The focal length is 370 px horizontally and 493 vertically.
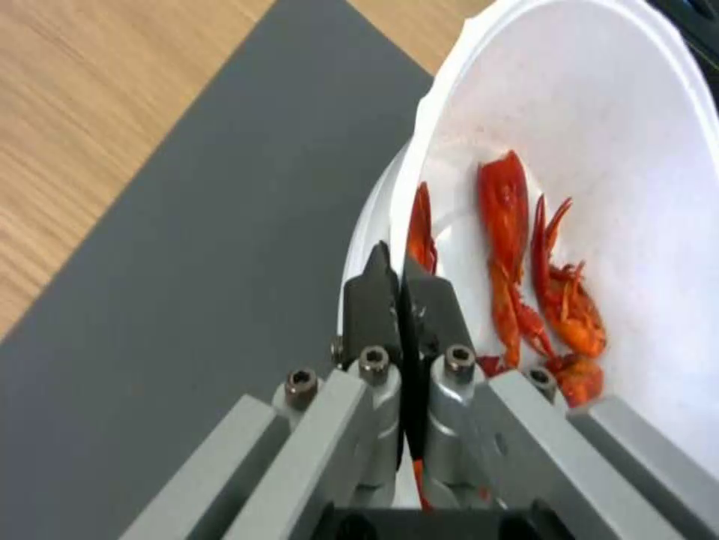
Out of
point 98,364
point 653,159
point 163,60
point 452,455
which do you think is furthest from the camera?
point 163,60

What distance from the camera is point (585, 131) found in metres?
0.215

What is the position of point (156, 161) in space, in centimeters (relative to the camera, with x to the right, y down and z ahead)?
(-11.9, -4.9, 21.8)

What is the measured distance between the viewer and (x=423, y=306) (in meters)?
0.116

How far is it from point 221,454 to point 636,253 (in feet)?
0.827

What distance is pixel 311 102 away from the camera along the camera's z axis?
0.270m

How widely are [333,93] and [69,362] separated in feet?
0.686

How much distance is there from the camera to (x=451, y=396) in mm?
92

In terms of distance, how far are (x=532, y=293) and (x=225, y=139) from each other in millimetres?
215

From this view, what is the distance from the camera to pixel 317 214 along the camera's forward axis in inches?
9.49

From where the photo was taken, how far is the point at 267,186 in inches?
9.27

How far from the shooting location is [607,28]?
0.570 ft

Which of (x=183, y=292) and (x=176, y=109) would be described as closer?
(x=183, y=292)

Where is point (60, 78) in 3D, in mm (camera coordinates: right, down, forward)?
(-175, -86, 217)

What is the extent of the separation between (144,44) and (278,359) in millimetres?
182

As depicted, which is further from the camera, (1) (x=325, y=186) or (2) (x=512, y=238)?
(1) (x=325, y=186)

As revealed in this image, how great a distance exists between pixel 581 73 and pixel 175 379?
244 millimetres

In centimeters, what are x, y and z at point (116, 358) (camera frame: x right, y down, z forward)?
(-11.8, 3.2, 18.0)

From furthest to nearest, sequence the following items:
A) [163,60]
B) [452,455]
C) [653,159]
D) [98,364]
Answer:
1. [163,60]
2. [653,159]
3. [98,364]
4. [452,455]

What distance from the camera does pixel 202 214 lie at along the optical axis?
0.216 metres

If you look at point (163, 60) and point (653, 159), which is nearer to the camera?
point (653, 159)

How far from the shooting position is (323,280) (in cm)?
22.8

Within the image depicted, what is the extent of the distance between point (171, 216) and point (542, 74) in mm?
215
